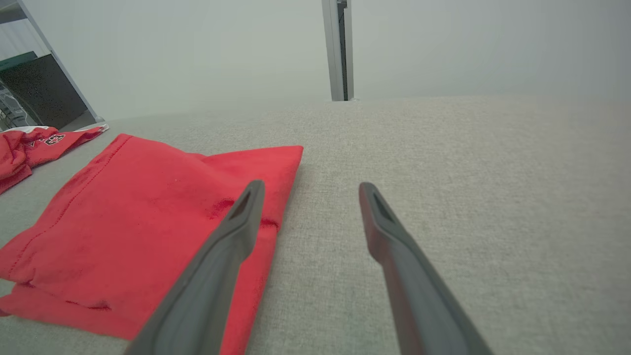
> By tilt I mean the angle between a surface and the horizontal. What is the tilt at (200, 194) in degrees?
41
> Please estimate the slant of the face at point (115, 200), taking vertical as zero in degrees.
80
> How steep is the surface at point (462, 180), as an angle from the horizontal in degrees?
0
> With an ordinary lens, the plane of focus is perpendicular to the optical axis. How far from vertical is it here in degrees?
41
